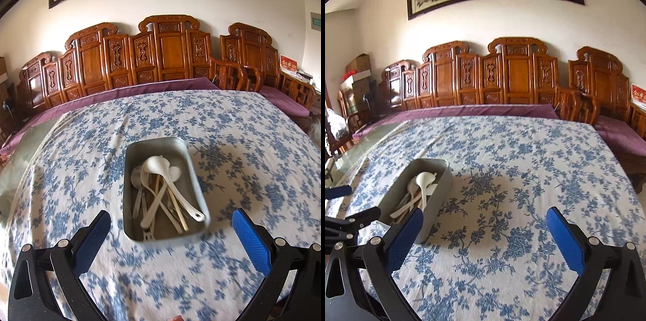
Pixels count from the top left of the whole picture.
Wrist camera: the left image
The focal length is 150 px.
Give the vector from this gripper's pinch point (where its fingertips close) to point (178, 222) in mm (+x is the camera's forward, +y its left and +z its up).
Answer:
(109, -20, -63)

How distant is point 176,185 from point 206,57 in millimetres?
1294

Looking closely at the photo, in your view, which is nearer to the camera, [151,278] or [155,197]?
[151,278]

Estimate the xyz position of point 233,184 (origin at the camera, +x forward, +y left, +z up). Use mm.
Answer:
(287, -151, -48)

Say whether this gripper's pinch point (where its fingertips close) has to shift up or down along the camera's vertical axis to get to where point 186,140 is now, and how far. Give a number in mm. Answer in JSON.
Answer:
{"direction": "up", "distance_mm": 95}

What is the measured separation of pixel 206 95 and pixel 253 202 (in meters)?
0.537

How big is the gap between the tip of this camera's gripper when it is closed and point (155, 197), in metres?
0.142

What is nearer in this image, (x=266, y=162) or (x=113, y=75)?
(x=266, y=162)

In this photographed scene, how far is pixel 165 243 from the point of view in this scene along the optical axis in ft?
0.623

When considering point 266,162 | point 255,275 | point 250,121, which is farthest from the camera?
point 250,121

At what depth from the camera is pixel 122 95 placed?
101.7 centimetres

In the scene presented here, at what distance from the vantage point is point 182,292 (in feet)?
0.519

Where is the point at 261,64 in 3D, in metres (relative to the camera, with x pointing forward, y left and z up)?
(1.050, -0.982, 0.997)

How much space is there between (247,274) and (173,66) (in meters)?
1.385

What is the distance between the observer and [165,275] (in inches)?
7.16

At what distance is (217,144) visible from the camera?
378 mm

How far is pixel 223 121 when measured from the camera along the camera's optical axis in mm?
455

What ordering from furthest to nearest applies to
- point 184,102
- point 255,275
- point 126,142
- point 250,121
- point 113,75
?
point 113,75 > point 184,102 > point 250,121 > point 126,142 > point 255,275

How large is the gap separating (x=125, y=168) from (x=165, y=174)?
7.5 centimetres

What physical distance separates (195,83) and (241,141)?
0.895m

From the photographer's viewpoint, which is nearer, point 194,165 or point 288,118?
point 194,165

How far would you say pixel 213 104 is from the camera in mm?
545

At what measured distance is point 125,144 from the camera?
40.9cm

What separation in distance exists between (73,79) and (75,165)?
1.217 metres

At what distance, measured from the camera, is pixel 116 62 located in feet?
3.550

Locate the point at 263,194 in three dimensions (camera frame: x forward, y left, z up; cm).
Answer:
(25.7, -21.3, -6.9)

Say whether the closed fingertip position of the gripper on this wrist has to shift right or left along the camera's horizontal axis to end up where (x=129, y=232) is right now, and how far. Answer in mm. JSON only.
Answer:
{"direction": "left", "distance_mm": 57}
